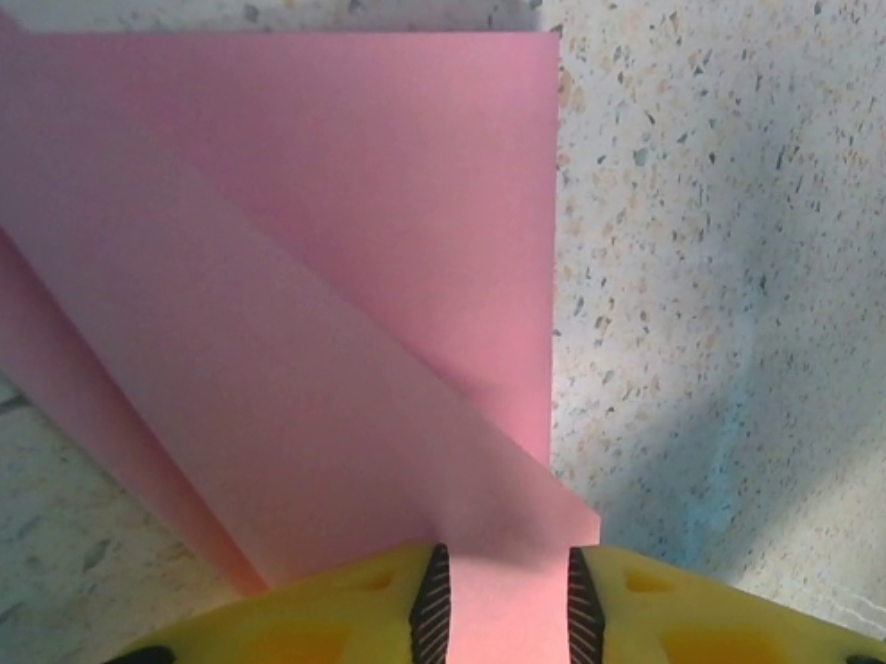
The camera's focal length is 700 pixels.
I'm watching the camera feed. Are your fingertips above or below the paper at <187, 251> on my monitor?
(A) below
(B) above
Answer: (A) below
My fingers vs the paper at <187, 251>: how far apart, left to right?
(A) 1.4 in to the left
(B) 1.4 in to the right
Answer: (A) 1.4 in to the left
